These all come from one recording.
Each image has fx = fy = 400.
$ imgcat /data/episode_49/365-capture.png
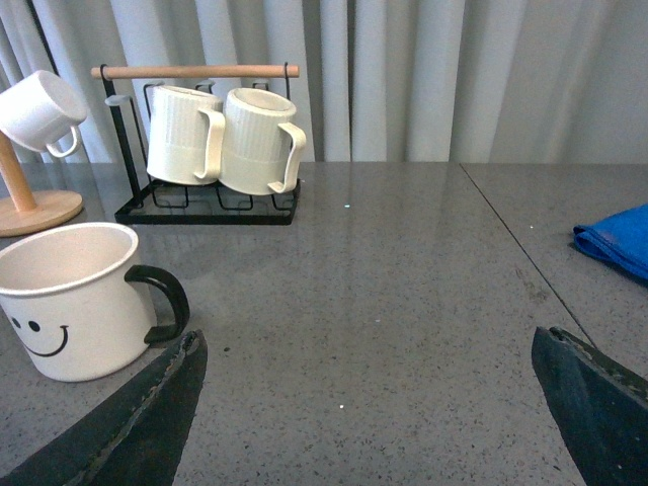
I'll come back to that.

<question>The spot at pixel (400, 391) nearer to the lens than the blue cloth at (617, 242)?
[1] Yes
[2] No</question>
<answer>[1]</answer>
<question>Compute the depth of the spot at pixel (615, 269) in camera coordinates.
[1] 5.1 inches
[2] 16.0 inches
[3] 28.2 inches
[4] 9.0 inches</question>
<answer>[2]</answer>
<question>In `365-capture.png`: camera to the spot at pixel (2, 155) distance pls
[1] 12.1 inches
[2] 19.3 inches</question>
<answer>[2]</answer>
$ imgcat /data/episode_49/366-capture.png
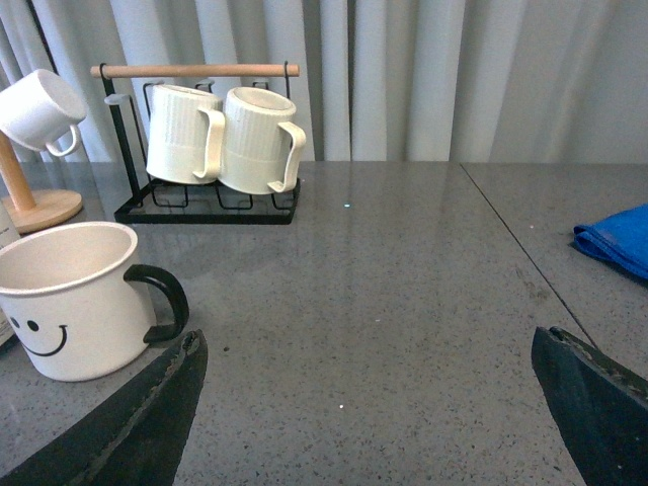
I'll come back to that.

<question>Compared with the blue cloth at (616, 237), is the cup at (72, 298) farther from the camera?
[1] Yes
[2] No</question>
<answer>[2]</answer>
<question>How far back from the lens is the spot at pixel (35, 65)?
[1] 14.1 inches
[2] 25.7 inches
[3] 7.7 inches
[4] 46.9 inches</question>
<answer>[2]</answer>
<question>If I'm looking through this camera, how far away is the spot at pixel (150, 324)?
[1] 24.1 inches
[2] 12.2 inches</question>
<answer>[2]</answer>
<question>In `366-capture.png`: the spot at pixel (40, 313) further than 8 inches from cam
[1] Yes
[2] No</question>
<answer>[1]</answer>
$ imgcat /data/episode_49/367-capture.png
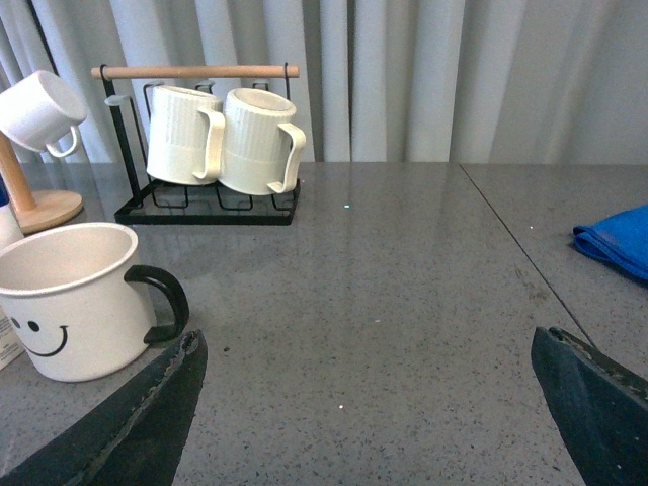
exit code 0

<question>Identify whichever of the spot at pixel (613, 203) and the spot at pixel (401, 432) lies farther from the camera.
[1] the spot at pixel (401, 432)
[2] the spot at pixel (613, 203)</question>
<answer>[2]</answer>
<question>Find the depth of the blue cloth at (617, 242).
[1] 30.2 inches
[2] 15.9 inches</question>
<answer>[2]</answer>
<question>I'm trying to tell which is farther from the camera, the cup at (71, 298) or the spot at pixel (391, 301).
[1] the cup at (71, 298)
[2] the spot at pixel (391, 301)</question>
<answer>[2]</answer>
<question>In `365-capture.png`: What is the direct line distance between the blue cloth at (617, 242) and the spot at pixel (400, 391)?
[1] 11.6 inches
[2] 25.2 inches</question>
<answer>[1]</answer>
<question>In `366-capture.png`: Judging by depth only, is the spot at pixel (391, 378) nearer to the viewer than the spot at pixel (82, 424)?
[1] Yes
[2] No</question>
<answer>[2]</answer>
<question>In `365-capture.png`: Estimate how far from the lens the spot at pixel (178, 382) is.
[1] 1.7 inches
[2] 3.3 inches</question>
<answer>[2]</answer>
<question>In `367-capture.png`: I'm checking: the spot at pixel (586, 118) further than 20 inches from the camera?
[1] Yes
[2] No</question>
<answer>[1]</answer>
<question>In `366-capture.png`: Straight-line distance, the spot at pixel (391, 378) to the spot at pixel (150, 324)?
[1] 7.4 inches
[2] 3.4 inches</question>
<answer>[1]</answer>
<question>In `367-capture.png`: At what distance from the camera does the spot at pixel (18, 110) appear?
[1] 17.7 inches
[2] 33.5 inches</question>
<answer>[1]</answer>
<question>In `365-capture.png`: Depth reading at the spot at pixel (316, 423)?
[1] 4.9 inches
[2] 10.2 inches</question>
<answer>[2]</answer>
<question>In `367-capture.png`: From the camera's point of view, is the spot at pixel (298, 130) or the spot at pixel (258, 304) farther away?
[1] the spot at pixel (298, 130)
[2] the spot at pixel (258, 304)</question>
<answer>[1]</answer>
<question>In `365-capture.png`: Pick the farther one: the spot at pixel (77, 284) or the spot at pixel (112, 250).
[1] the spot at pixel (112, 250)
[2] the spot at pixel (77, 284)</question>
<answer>[1]</answer>
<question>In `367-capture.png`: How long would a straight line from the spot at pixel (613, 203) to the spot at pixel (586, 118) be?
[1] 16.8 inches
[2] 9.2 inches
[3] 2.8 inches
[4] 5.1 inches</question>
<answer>[2]</answer>
